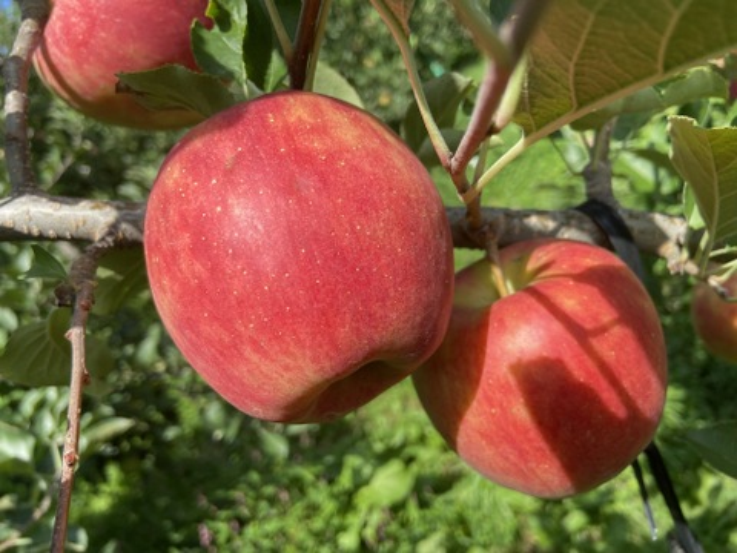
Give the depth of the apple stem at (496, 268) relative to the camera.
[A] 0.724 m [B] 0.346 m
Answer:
B
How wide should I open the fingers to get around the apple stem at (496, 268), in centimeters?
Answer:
0.3 cm
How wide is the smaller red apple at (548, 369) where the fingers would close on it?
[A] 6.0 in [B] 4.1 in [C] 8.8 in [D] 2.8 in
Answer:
D
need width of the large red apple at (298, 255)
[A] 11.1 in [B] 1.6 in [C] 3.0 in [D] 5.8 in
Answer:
C
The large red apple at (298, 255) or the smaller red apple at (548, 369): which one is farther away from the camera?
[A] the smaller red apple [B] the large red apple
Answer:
A
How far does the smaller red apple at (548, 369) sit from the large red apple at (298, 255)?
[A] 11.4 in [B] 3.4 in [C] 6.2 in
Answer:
B
